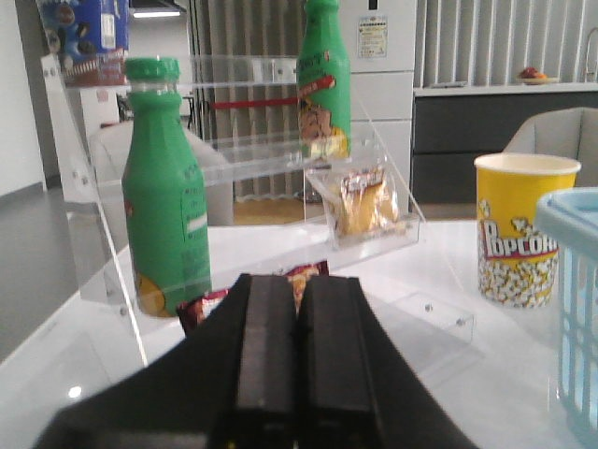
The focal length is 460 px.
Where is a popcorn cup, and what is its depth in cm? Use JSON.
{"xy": [516, 254], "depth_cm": 56.7}
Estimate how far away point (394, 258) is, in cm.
76.6
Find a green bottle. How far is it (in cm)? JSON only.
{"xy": [163, 178], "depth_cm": 36.3}
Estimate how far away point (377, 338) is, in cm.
8.9
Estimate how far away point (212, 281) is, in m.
0.398
